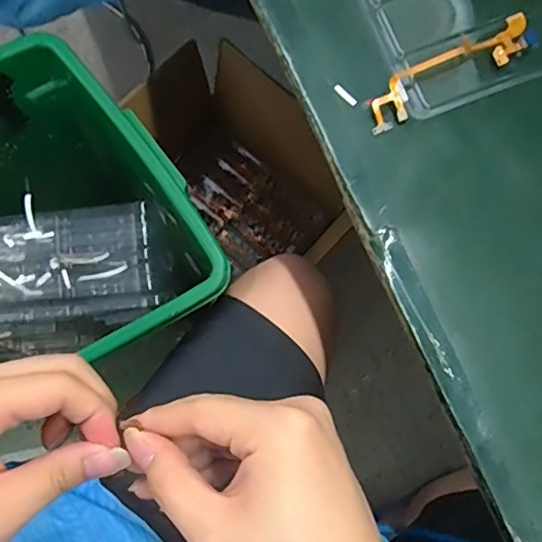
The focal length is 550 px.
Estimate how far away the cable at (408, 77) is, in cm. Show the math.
Edge pixels: (370, 113), (528, 26)
Actual size ~ 11.9 cm
Apparent size = sqrt((528 - 370)**2 + (113 - 26)**2) = 180 px
Distance = focal length * actual size / apparent size = 550 * 11.9 / 180 = 36.4 cm
